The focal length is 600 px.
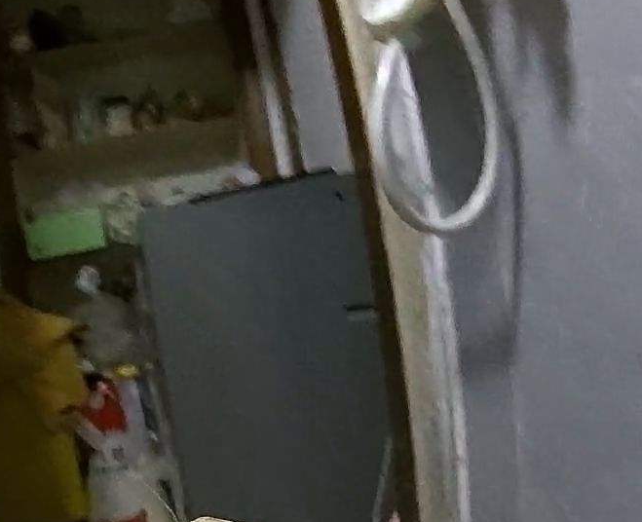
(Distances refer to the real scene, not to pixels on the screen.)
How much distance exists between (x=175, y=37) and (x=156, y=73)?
157 mm

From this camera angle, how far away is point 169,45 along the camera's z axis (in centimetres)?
202.2

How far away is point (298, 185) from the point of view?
1.166 m

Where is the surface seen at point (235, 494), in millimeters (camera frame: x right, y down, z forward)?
(-161, 442, 1072)

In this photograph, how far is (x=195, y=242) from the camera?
3.556 feet

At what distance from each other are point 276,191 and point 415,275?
423 millimetres

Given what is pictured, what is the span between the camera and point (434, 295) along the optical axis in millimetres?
804

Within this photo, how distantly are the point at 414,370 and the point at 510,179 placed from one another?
298 millimetres

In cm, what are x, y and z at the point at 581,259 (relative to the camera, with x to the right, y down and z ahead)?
(30.2, -1.5, 65.4)

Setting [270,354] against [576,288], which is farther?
[270,354]

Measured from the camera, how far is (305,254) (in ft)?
3.793

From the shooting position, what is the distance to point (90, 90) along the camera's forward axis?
1.952 m

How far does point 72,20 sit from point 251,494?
1785mm

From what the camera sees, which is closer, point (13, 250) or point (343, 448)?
point (343, 448)

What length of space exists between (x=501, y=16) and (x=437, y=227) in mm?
303

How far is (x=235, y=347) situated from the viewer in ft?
3.586

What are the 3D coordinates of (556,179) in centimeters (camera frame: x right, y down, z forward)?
(28.0, -10.8, 67.6)

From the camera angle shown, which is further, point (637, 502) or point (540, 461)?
point (540, 461)

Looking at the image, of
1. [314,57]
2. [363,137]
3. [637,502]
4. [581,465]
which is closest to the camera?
[637,502]

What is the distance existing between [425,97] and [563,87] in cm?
22.0

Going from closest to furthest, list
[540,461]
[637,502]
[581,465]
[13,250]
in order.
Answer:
[637,502]
[581,465]
[540,461]
[13,250]

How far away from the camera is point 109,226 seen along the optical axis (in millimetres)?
1817

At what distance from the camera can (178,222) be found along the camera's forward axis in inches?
42.33
